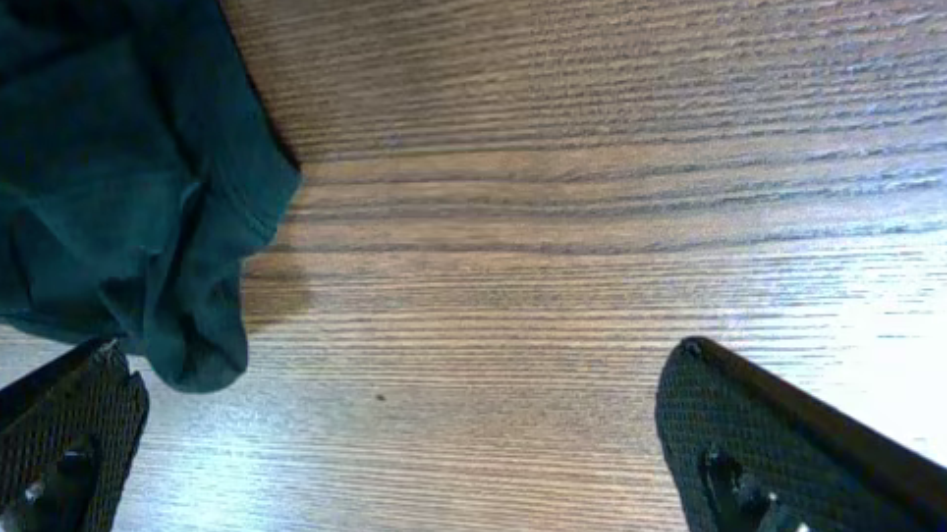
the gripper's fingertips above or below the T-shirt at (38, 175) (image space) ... below
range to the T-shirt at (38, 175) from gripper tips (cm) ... 13
